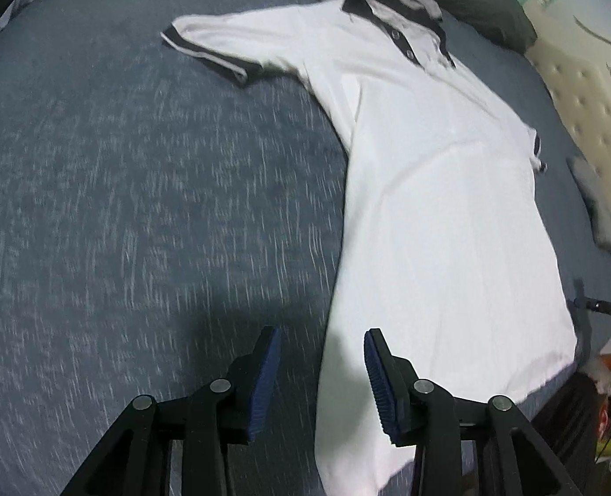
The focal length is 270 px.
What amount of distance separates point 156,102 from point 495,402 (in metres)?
0.285

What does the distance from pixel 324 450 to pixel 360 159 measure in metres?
0.227

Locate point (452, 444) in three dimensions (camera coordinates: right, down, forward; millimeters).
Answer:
(36, 48, 45)

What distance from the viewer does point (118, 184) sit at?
0.159m

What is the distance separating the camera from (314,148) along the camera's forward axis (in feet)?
0.711

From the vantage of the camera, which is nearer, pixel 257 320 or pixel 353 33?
pixel 257 320

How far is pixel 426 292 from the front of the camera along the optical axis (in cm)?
19.9

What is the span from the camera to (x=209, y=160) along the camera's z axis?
0.611ft

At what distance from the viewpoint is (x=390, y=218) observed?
8.22 inches

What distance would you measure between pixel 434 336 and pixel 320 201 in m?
0.140

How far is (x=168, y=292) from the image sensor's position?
15.4 centimetres

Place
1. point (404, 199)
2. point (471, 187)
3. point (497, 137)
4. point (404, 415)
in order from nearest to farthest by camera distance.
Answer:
point (404, 415) < point (404, 199) < point (471, 187) < point (497, 137)

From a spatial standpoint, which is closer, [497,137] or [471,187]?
[471,187]

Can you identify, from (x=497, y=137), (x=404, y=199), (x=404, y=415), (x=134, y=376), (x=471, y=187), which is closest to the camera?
(x=404, y=415)

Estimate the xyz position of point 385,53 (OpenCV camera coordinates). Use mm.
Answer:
(108, -277, 294)

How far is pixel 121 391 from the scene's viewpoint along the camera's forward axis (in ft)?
0.402

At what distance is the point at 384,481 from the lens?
0.138 metres

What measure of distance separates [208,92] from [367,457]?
1.043 feet

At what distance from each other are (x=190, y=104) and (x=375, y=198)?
0.582ft

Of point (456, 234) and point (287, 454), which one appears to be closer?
point (287, 454)

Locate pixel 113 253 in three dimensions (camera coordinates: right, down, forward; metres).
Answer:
(-0.128, 0.002, 0.146)

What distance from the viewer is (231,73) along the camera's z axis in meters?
0.215

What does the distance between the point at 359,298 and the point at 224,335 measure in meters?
0.093
